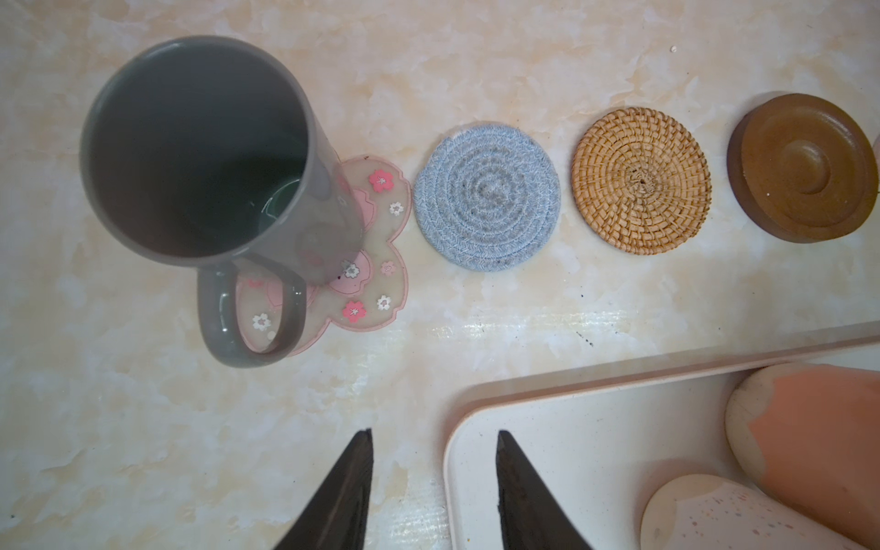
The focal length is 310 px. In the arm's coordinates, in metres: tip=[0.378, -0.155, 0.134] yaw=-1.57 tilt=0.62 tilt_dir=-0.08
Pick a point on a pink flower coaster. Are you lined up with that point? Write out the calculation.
Pink flower coaster: at (362, 300)
Spot straight below the gripper: (425, 375)
Offset right in the image ≈ -0.045 m
Offset up in the image ≈ 0.048 m
Image right, in the arm's axes = (cos(yaw), sin(yaw)) = (cos(-1.57), sin(-1.57)) = (0.001, -1.000)
Image up, in the arm's axes = (-sin(yaw), cos(yaw)) = (1.000, 0.001)
Move = offset right × image right + offset up × image up = -0.045 × (0.001, -1.000) + 0.048 × (1.000, 0.001) = (0.048, 0.045) m
Goal = tip + move = (0.378, -0.155) + (0.048, 0.045) = (0.426, -0.110) m
Distance to move = √(0.048² + 0.045²) = 0.066 m
Lined up (within 0.02 m)? 0.066 ≥ 0.02, so no
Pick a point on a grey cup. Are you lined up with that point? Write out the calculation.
Grey cup: at (203, 136)
Spot straight below the gripper: (425, 375)
Offset right in the image ≈ -0.107 m
Offset up in the image ≈ 0.116 m
Image right, in the arm's axes = (cos(yaw), sin(yaw)) = (cos(-1.57), sin(-1.57)) = (0.001, -1.000)
Image up, in the arm's axes = (-sin(yaw), cos(yaw)) = (1.000, 0.001)
Move = offset right × image right + offset up × image up = -0.107 × (0.001, -1.000) + 0.116 × (1.000, 0.001) = (0.116, 0.107) m
Goal = tip + move = (0.378, -0.155) + (0.116, 0.107) = (0.494, -0.048) m
Distance to move = √(0.116² + 0.107²) = 0.158 m
Lined up (within 0.02 m)? 0.158 ≥ 0.02, so no
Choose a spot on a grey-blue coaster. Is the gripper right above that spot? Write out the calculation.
Grey-blue coaster: at (487, 184)
Spot straight below the gripper: (425, 375)
Offset right in the image ≈ 0.045 m
Offset up in the image ≈ 0.128 m
Image right, in the arm's axes = (cos(yaw), sin(yaw)) = (cos(-1.57), sin(-1.57)) = (0.001, -1.000)
Image up, in the arm's axes = (-sin(yaw), cos(yaw)) = (1.000, 0.001)
Move = offset right × image right + offset up × image up = 0.045 × (0.001, -1.000) + 0.128 × (1.000, 0.001) = (0.128, -0.045) m
Goal = tip + move = (0.378, -0.155) + (0.128, -0.045) = (0.506, -0.200) m
Distance to move = √(0.128² + (-0.045)²) = 0.136 m
Lined up (within 0.02 m)? 0.136 ≥ 0.02, so no
